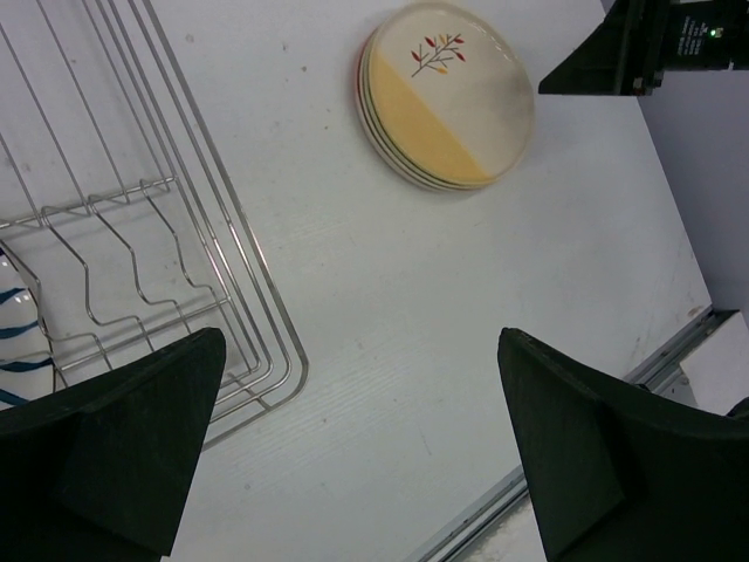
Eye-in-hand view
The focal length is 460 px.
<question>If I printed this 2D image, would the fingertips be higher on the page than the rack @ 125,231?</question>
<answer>No.</answer>
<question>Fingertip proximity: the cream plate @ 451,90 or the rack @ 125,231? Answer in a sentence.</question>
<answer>Go with the rack.</answer>
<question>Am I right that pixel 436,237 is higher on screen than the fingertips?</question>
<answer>Yes.</answer>
